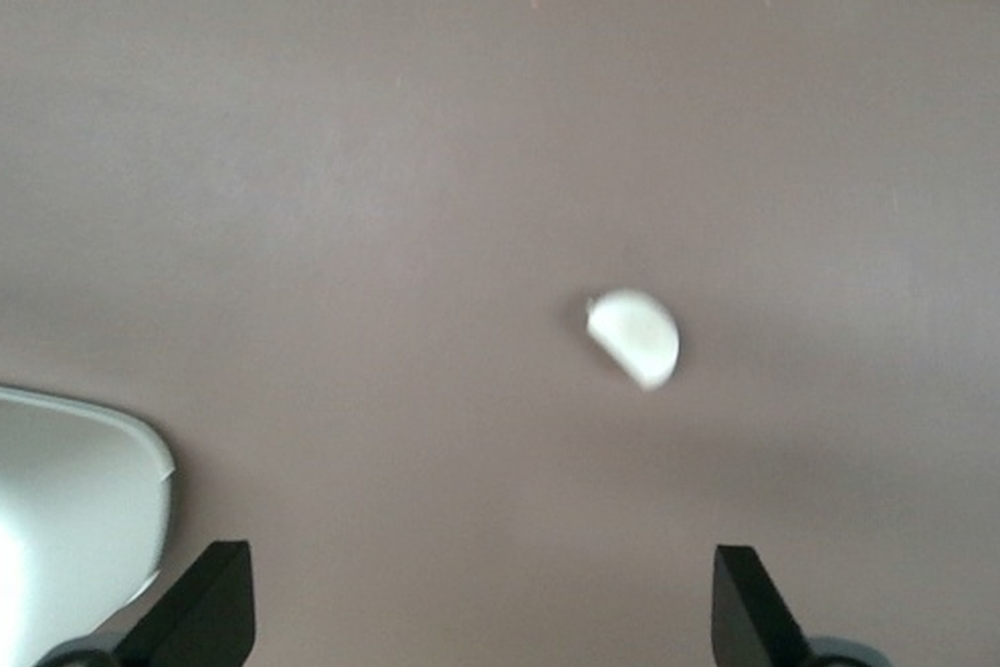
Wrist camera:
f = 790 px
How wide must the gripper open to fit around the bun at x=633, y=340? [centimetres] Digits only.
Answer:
4.7
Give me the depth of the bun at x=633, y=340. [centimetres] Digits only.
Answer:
50.9
